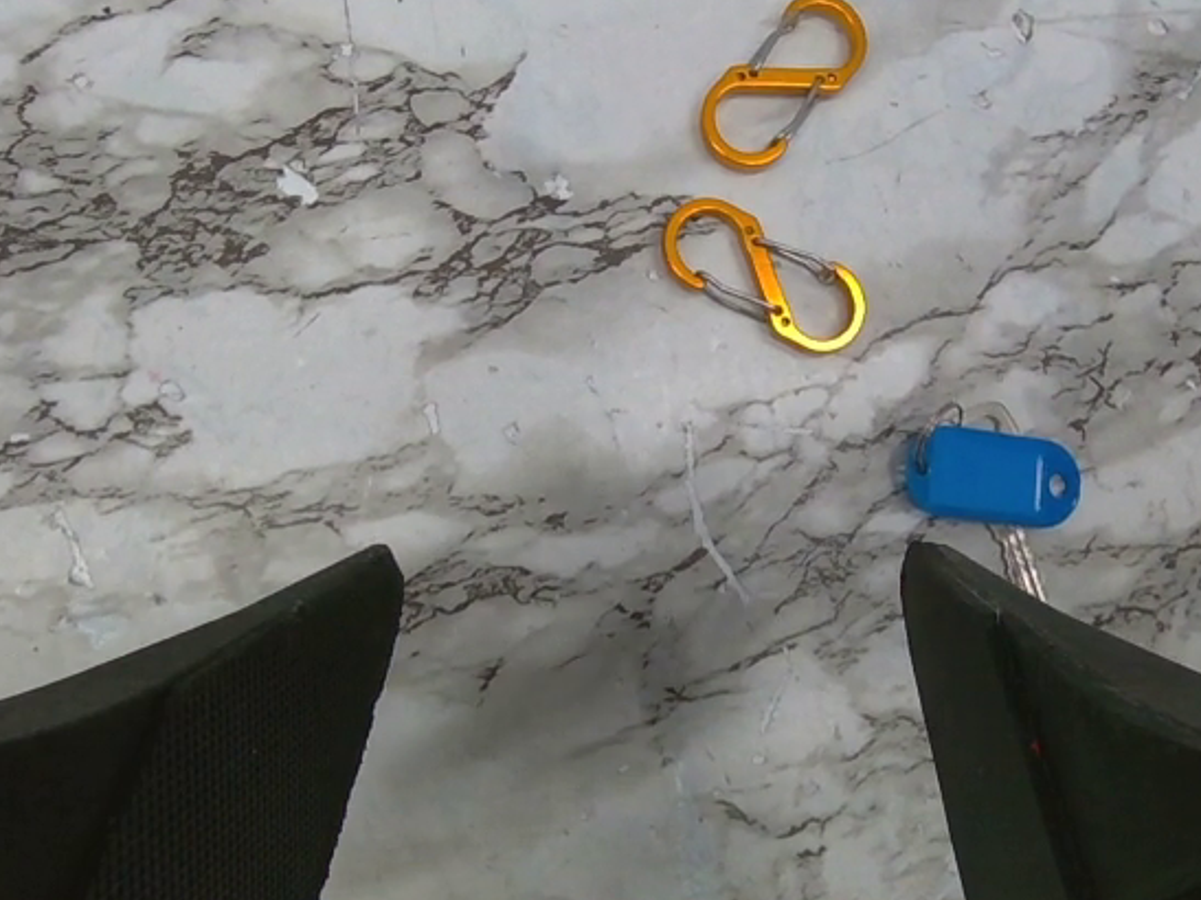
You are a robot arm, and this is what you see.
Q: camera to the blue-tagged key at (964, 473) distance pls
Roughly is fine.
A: The z-distance from the camera to the blue-tagged key at (964, 473) is 21cm.
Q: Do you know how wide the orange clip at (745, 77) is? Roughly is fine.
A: The estimated width of the orange clip at (745, 77) is 2cm.
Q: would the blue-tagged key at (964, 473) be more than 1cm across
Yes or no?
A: Yes.
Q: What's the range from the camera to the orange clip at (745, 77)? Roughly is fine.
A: In camera coordinates, the orange clip at (745, 77) has a depth of 20cm.
